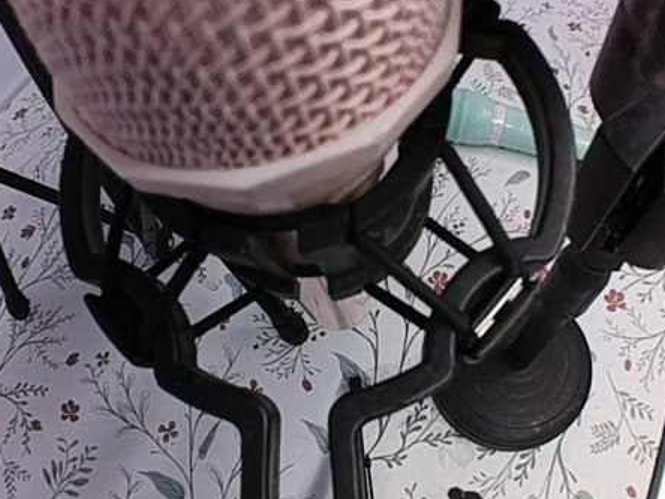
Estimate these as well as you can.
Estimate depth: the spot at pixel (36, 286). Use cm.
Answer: Around 37.1 cm.
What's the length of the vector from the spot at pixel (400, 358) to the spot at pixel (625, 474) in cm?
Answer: Close to 16.9 cm.
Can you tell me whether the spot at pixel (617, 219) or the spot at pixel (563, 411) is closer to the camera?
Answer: the spot at pixel (617, 219)
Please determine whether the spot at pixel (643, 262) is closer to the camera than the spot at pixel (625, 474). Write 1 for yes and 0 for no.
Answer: 1
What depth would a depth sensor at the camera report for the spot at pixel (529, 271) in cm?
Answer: Around 7.7 cm.
